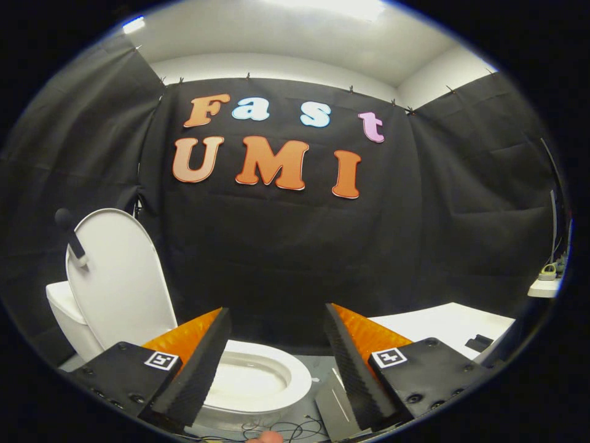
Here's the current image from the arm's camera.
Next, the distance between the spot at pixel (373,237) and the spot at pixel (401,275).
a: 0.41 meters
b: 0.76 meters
a
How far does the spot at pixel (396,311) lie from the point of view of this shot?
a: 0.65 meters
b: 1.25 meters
b
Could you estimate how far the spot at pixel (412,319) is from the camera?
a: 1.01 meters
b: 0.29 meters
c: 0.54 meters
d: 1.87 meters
c
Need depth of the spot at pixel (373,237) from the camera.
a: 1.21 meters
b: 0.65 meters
a
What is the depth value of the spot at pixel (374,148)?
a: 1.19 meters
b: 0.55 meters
a
